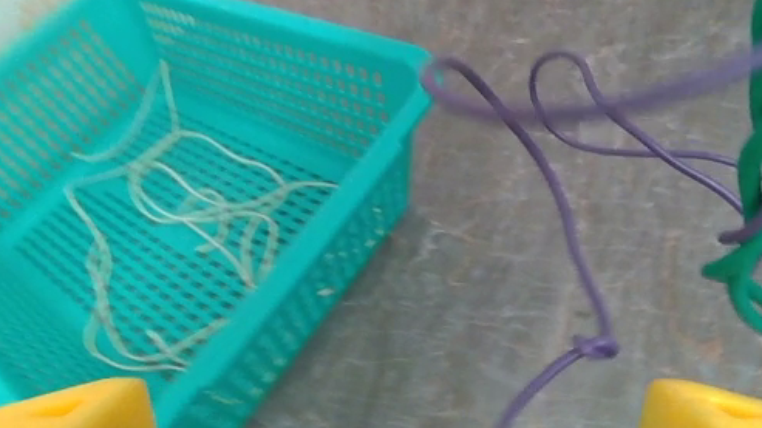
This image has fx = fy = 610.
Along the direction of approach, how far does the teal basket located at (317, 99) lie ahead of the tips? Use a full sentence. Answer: The approach-axis offset between the TCP and the teal basket located at (317, 99) is 32.0 cm.
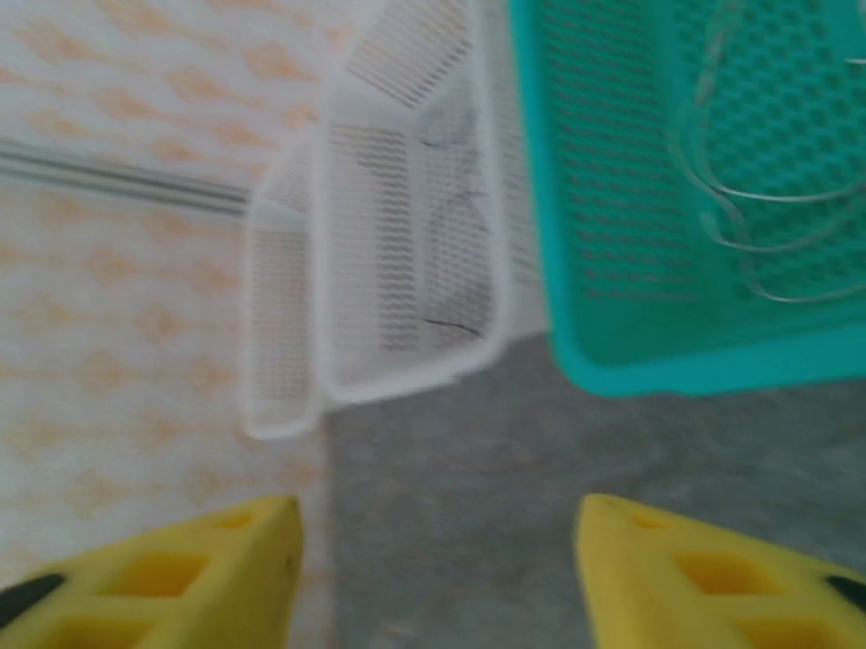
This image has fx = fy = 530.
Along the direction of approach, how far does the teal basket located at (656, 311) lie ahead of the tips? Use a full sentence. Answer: The approach-axis offset between the TCP and the teal basket located at (656, 311) is 18.7 cm.
